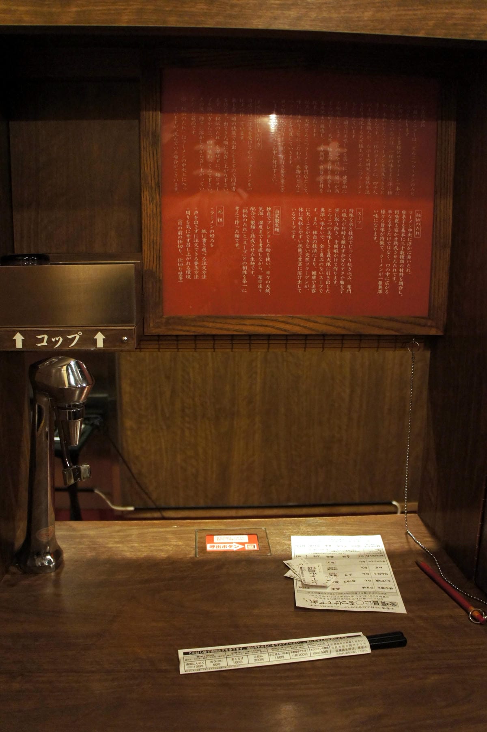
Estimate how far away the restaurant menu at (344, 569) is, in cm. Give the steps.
Edges: (291, 536), (405, 613)
True size ~ 17.5 cm
Apparent size = sqrt((405 - 291)**2 + (613 - 536)**2) = 138 px
Focal length ~ 550 px
Distance = focal length * true size / apparent size = 550 * 17.5 / 138 = 69.7 cm
